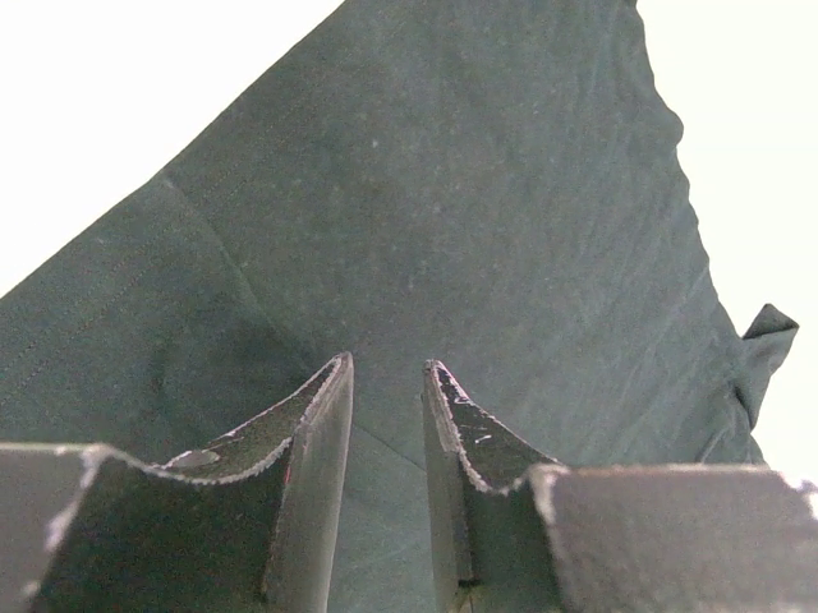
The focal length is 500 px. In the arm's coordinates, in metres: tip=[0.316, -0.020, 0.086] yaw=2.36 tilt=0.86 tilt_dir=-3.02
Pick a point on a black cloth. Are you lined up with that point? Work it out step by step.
Black cloth: pixel (450, 184)
Going straight down, the gripper lands at: (290, 316)
Offset right in the image: about 0.080 m
Offset up in the image: about 0.054 m
Image right, in the arm's axes = (cos(yaw), sin(yaw)) = (cos(2.36), sin(2.36)) = (-0.710, 0.704)
Image up, in the arm's axes = (-sin(yaw), cos(yaw)) = (-0.704, -0.710)
Move = offset right * image right + offset up * image up = 0.080 * (-0.710, 0.704) + 0.054 * (-0.704, -0.710) = (-0.095, 0.018) m
New position = tip + move = (0.316, -0.020) + (-0.095, 0.018) = (0.221, -0.002) m
Length of the move = sqrt((-0.095)^2 + 0.018^2) = 0.097 m
Lined up (within 0.02 m)? 0.097 >= 0.02, so no
